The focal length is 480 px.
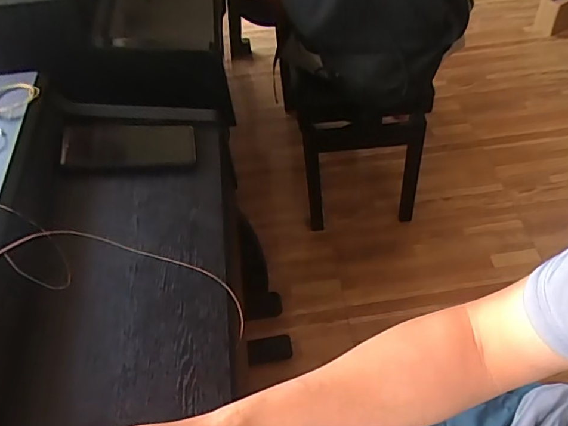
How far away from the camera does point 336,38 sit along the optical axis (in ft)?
3.661

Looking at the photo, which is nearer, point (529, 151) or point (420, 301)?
point (420, 301)

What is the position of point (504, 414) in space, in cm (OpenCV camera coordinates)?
(24.6, 22.5, 49.8)

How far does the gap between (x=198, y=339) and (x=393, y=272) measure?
111.6 cm

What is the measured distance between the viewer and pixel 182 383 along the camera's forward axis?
0.440 m

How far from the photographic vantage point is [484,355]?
1.242 ft

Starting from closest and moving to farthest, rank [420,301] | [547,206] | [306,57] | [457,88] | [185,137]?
[185,137] → [306,57] → [420,301] → [547,206] → [457,88]

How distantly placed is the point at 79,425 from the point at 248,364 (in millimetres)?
915

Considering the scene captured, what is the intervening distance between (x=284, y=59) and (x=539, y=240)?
100.3 cm

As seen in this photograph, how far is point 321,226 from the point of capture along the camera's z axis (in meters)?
1.640

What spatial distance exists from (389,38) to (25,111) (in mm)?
773

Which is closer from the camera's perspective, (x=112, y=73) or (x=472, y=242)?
(x=112, y=73)

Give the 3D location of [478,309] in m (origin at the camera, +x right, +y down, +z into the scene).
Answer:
(0.165, 0.082, 0.387)

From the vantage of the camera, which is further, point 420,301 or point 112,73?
point 420,301

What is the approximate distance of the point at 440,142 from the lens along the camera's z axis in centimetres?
194.2

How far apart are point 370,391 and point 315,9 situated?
931mm

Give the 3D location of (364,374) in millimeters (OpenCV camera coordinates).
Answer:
(64, 129, 367)

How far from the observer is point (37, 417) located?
1.435 feet

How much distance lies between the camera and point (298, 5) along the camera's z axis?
42.97 inches

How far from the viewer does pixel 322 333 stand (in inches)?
54.11

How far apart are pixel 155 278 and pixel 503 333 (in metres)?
0.349

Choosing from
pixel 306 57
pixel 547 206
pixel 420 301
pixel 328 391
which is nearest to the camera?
pixel 328 391

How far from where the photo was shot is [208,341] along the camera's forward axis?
0.472m
